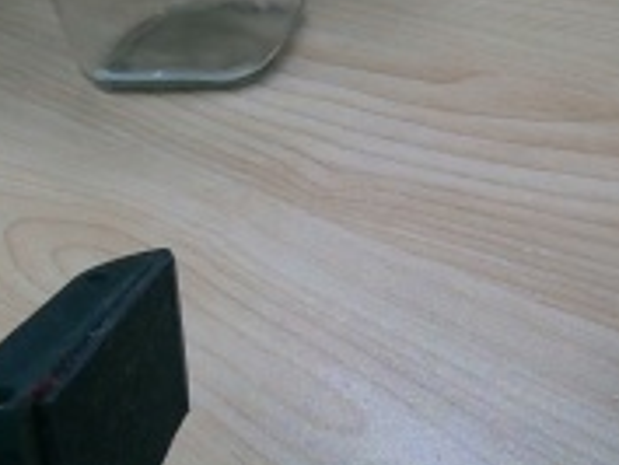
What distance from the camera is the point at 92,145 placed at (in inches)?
9.82

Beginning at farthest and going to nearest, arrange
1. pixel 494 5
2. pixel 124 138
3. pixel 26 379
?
1. pixel 494 5
2. pixel 124 138
3. pixel 26 379

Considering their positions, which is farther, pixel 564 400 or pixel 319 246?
pixel 319 246

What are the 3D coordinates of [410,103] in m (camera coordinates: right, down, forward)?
(0.032, -0.040, 0.237)

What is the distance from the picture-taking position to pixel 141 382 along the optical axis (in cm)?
8.8

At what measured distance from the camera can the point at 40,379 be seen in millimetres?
70

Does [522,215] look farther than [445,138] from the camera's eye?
No

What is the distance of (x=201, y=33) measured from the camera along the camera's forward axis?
0.817 feet

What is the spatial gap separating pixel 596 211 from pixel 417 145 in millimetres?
57

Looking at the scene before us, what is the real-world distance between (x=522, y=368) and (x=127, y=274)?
9.0 cm

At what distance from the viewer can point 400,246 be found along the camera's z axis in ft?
0.61

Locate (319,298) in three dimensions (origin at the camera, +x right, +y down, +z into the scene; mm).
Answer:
(3, 16, 178)

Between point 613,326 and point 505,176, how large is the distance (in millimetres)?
59

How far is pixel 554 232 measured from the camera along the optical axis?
0.592 ft

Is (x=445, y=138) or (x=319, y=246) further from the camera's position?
(x=445, y=138)

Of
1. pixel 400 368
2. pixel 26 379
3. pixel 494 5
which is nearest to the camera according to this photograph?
pixel 26 379

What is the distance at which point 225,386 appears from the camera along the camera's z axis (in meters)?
0.16

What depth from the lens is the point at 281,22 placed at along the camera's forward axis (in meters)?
0.26

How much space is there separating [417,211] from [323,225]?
0.97 inches

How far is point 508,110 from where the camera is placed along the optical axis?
22.5cm

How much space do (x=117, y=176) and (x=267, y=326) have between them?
3.31 inches

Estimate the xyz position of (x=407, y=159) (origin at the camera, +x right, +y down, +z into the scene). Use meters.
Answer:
(0.028, -0.021, 0.214)

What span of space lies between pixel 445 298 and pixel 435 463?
0.142ft
